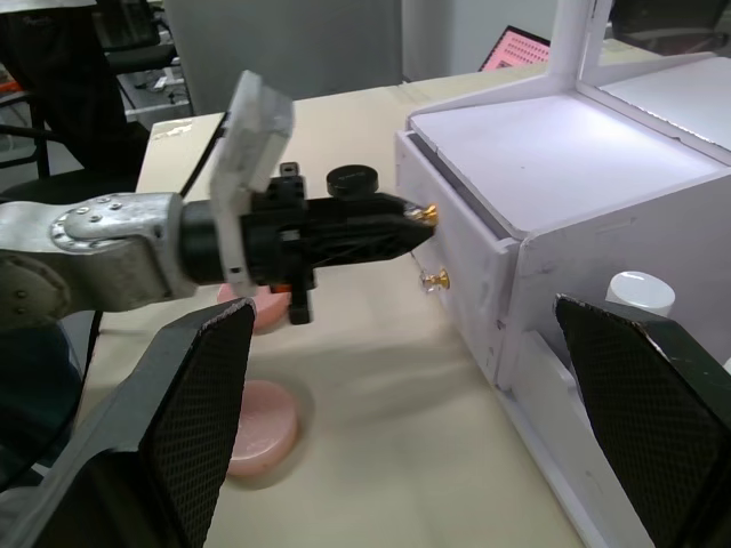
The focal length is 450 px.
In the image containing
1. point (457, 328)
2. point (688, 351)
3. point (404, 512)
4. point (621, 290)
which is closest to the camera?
point (688, 351)

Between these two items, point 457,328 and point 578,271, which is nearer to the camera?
point 578,271

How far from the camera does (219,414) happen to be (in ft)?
0.256

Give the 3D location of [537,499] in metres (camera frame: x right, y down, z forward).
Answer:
(0.086, 0.115, 0.221)

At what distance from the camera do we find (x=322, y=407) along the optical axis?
0.889 ft

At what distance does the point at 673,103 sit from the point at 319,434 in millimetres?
296

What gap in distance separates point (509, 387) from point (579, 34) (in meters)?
0.241

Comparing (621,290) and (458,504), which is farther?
(458,504)

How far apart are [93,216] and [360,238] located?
0.137 m

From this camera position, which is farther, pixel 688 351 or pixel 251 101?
pixel 251 101

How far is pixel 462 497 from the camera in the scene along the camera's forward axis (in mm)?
224

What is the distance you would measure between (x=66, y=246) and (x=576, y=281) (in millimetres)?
245

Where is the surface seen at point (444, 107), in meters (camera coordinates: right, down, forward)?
(0.055, -0.113, 0.310)

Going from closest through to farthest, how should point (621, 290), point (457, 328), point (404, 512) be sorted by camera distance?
point (621, 290) < point (404, 512) < point (457, 328)

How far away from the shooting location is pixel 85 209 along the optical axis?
0.753 ft

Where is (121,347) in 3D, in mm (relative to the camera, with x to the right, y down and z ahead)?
(-177, 56, 320)

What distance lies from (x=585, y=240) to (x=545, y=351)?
55 mm

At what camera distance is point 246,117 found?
0.189 m

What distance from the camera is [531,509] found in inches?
8.57

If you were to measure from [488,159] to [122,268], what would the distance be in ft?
0.661

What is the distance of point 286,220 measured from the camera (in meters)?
0.230

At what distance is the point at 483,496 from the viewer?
22.4 cm

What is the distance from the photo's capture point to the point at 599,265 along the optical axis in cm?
20.7
